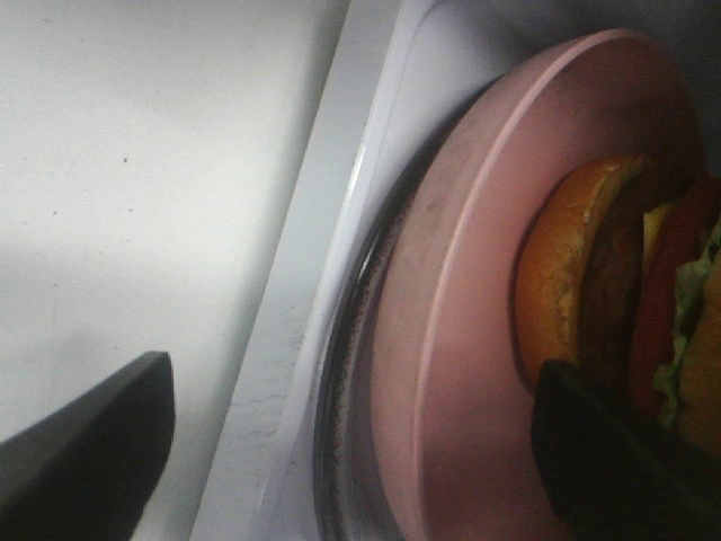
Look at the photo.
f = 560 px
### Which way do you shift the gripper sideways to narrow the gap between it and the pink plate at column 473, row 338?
right

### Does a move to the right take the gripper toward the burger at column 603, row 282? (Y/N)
Y

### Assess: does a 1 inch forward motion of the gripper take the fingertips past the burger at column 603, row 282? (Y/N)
N

